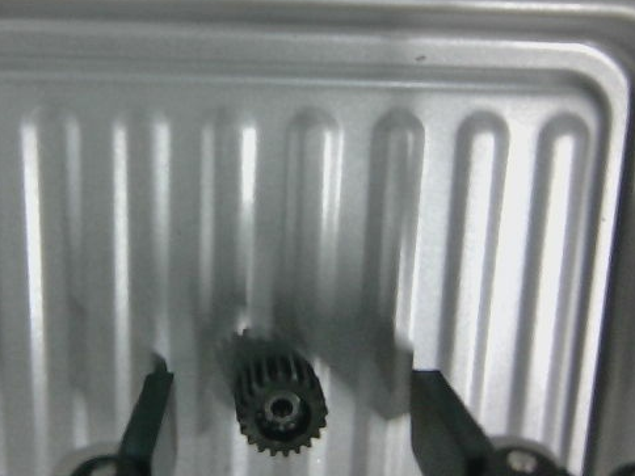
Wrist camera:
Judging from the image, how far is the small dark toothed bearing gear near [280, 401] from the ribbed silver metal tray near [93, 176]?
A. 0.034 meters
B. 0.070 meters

B

